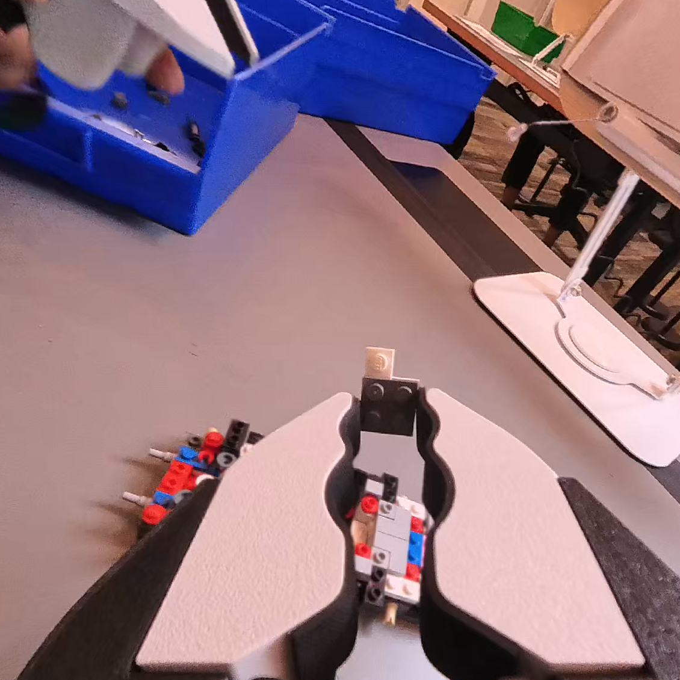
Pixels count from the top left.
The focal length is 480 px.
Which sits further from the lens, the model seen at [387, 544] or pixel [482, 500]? model seen at [387, 544]
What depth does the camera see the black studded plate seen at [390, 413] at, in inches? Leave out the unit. 5.3
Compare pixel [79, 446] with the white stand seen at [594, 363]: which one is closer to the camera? pixel [79, 446]
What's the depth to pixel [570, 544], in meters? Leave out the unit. 0.071
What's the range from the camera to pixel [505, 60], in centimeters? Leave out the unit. 184.8
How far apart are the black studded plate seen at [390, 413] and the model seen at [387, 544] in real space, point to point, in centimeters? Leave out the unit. 8.8
